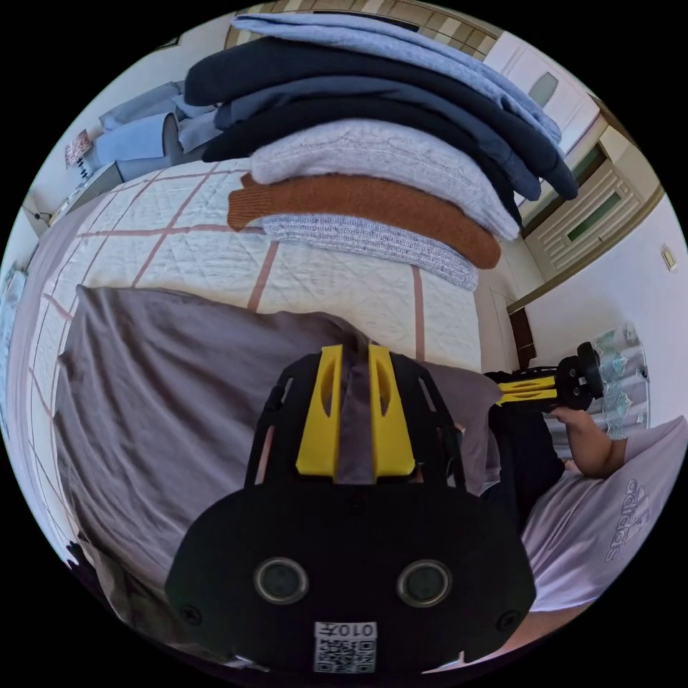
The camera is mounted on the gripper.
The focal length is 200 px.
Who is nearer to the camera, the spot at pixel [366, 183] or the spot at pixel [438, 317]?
the spot at pixel [366, 183]

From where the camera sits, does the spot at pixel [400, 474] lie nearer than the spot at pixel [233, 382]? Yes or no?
yes

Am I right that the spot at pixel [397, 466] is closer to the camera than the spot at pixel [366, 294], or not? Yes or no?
yes

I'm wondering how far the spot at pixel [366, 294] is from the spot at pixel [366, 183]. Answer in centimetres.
13.3 centimeters

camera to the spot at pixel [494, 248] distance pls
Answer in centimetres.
21.7 centimeters

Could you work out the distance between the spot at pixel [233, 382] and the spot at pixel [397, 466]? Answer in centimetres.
17.6 centimeters

